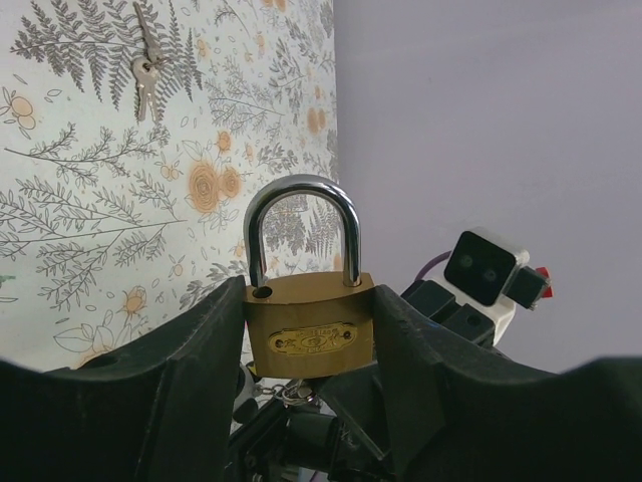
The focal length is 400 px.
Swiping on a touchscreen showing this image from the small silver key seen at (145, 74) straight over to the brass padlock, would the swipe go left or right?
right
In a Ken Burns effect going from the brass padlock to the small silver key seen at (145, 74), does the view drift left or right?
left
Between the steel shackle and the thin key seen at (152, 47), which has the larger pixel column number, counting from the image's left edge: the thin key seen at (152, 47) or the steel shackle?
the steel shackle
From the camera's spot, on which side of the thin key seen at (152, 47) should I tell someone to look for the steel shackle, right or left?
right
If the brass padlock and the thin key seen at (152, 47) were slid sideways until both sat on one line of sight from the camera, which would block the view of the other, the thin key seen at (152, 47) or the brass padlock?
the brass padlock
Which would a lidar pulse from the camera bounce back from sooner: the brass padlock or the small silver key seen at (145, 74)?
the brass padlock
